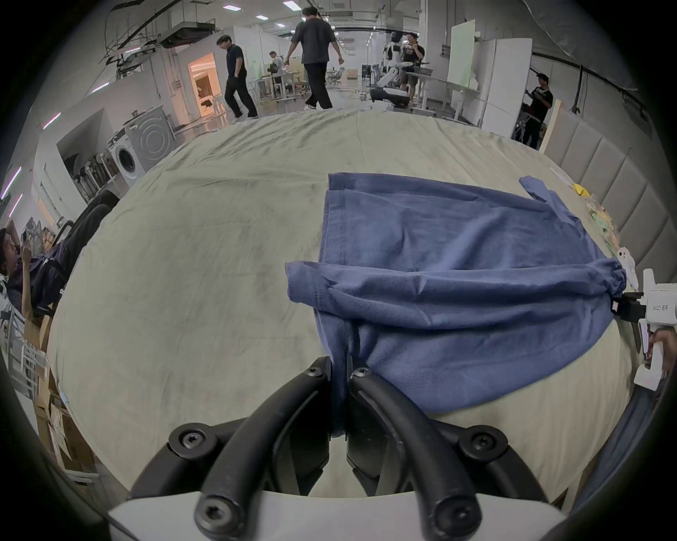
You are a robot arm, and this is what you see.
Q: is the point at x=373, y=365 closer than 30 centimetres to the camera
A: Yes
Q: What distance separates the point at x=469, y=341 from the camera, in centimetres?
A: 14.1 centimetres
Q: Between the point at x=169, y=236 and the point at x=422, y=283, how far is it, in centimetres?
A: 35.9 centimetres
